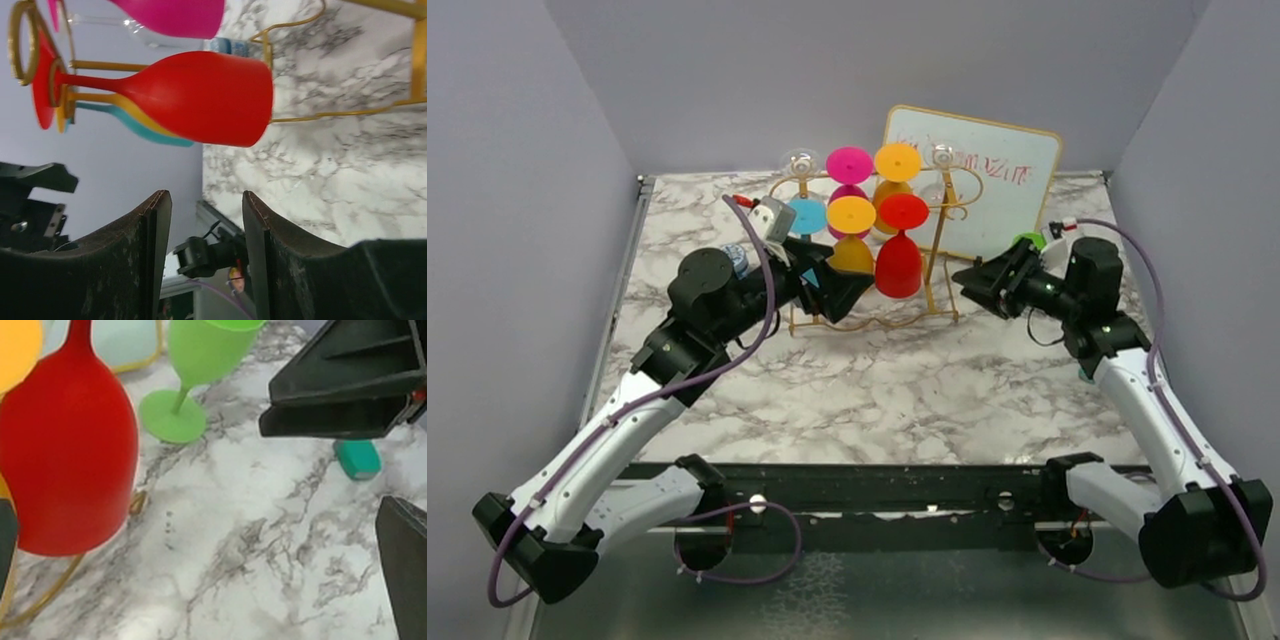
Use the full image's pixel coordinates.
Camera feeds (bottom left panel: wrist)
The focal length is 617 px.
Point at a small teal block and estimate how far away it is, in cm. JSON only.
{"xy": [360, 460], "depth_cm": 70.2}
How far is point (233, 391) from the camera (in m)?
0.728
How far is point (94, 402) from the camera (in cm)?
29.4
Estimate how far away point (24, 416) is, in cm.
29.0
